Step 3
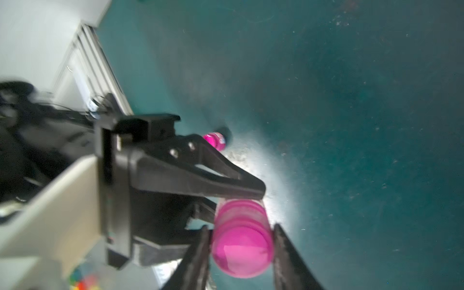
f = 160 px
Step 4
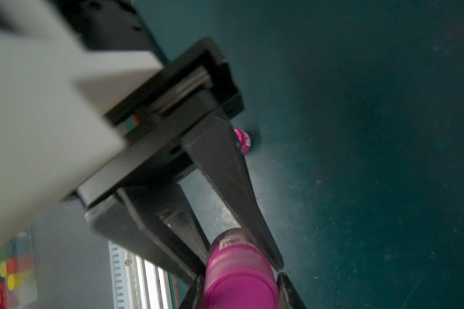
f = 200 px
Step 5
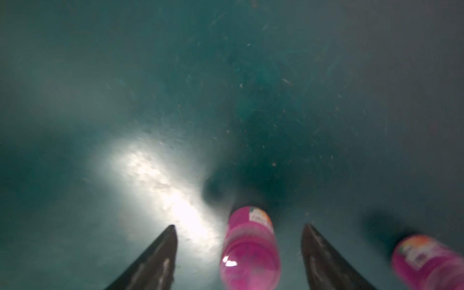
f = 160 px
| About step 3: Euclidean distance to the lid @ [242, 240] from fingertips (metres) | 0.01 |
